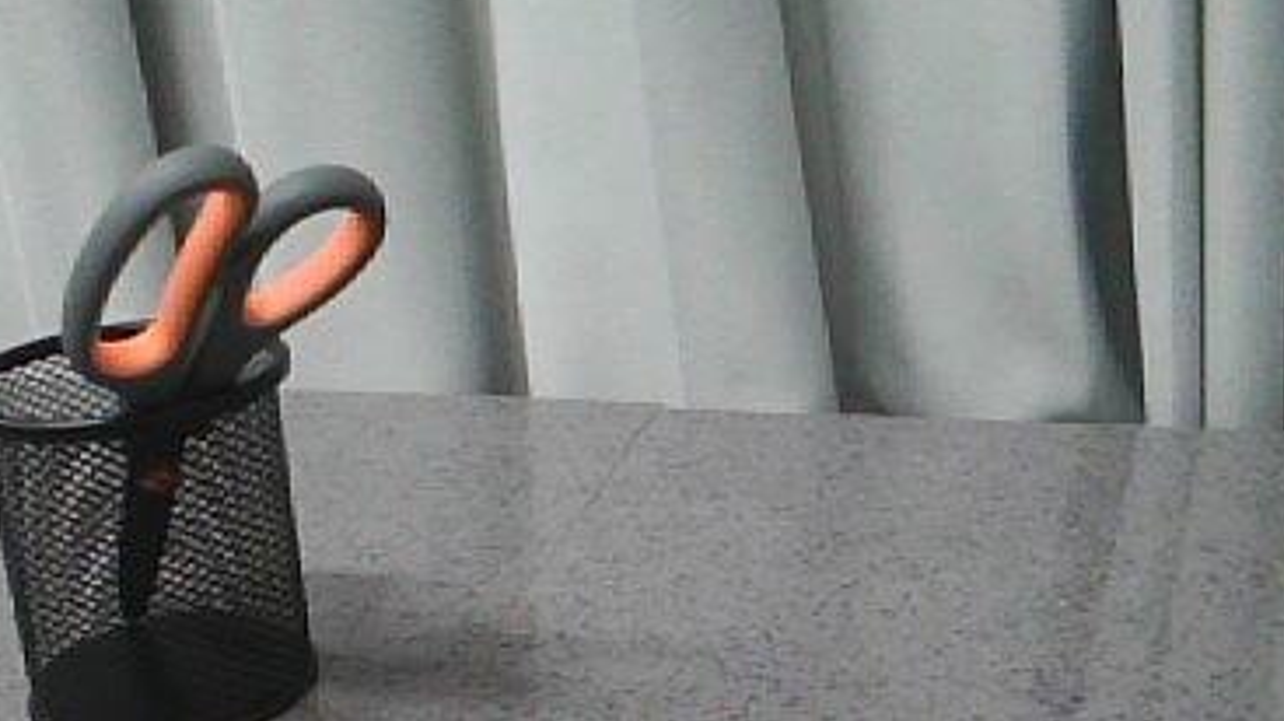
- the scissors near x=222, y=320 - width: 7.1 cm
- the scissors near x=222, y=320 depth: 41.6 cm
